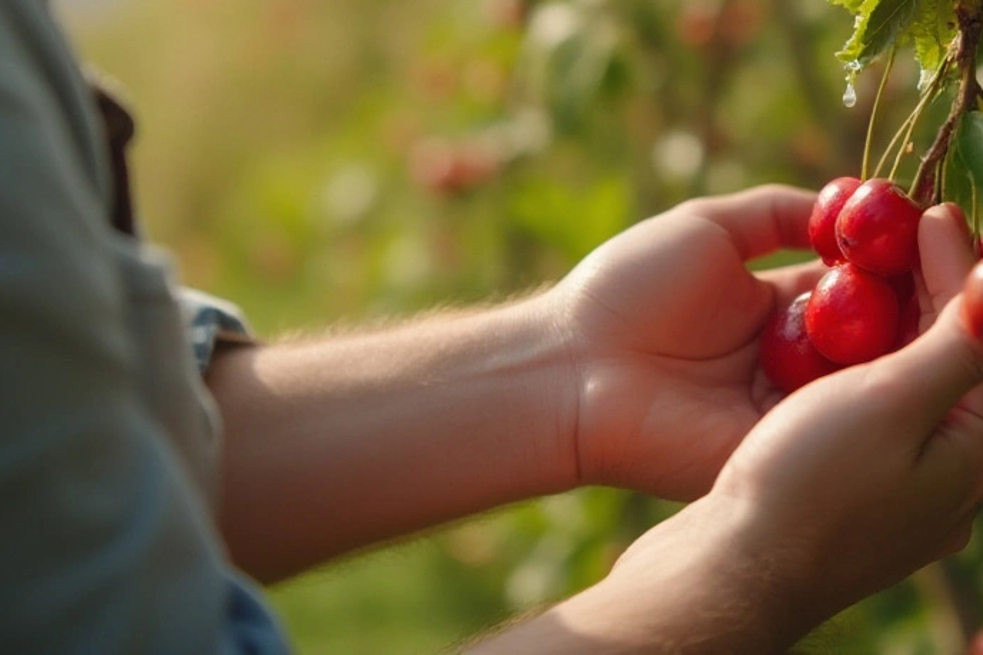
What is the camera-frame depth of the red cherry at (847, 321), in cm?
82.4
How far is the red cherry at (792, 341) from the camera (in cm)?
86.2
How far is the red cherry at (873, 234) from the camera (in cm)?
80.6
